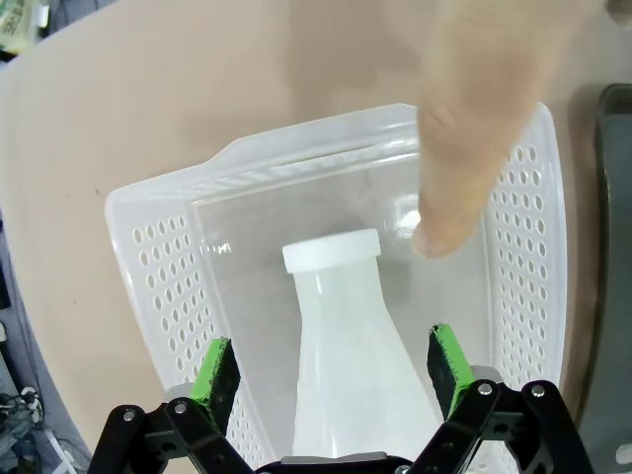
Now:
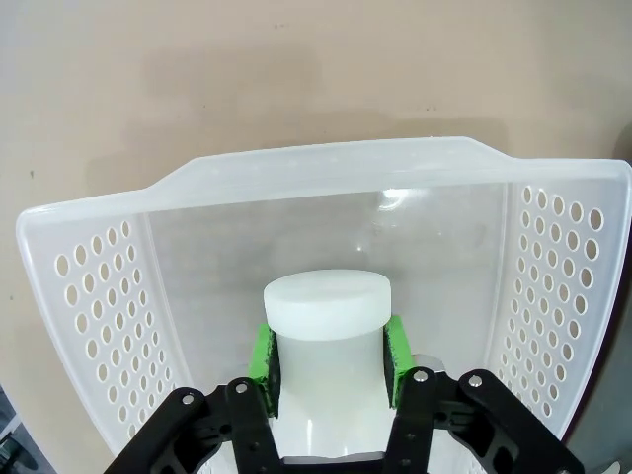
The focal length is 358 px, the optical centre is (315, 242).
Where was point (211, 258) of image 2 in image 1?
[249, 241]
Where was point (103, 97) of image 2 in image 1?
[156, 127]
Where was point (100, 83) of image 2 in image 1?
[153, 117]
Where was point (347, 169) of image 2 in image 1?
[329, 135]
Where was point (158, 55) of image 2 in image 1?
[196, 93]
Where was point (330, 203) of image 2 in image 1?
[336, 188]
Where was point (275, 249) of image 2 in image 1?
[298, 228]
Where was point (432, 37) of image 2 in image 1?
[394, 54]
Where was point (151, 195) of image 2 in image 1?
[209, 166]
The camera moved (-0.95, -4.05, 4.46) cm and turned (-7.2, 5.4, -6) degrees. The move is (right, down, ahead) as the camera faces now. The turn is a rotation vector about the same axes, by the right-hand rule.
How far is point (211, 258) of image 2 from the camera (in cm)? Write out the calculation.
Match in image 1: (249, 241)
Lens distortion: small
Without the rotation = (249, 241) rotated by (7.2, -5.4, 6) degrees = (215, 186)
Shift in y = 186 − 258 = -72 px
Pixels from centre = 186 − 242 = -56 px
Depth = (focal length × move down − pixels from centre × move ahead) / shift = (358 × (-4.05) − (-56) × 4.46) / (-72) = (-1449.9 − (-249.76)) / (-72) = -1200.14 / (-72) = 16.7 cm
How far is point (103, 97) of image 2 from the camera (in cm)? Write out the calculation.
Match in image 1: (156, 127)
Lens distortion: too large to triangulate
Depth by eye ≈ 14.2 cm
